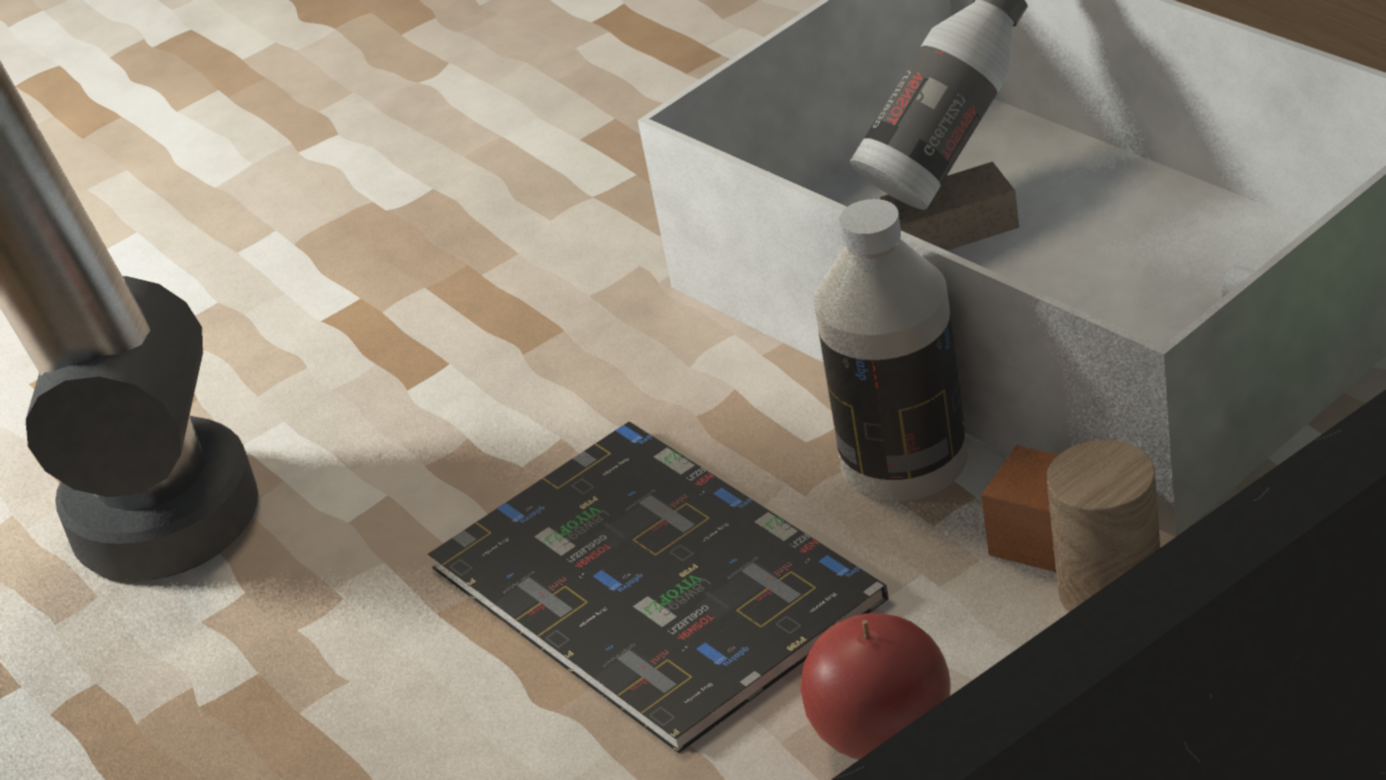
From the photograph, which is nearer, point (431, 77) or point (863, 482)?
point (863, 482)

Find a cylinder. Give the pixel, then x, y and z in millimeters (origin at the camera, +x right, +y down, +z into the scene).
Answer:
[1100,515], at (196, 60, 1329)

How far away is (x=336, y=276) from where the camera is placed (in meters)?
1.722

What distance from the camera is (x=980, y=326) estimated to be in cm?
144.3

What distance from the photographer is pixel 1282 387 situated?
4.712ft

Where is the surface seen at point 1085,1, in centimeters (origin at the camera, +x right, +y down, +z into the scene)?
(23.3, -23.1, 164.2)

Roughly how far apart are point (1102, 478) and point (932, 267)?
0.506 ft

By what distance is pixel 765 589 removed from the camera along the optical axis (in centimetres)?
141.9

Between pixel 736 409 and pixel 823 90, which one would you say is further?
pixel 823 90

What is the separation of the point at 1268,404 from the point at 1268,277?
80 mm

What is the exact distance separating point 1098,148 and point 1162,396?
0.365m

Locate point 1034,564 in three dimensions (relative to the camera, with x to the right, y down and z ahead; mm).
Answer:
(174, 89, 1415)

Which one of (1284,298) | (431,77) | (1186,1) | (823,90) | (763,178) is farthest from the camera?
(1186,1)

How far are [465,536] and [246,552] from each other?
130mm

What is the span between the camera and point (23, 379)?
66.49 inches

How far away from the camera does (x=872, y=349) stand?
4.626 feet

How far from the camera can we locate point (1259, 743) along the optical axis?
640 millimetres

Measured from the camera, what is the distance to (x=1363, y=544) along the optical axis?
63.1cm
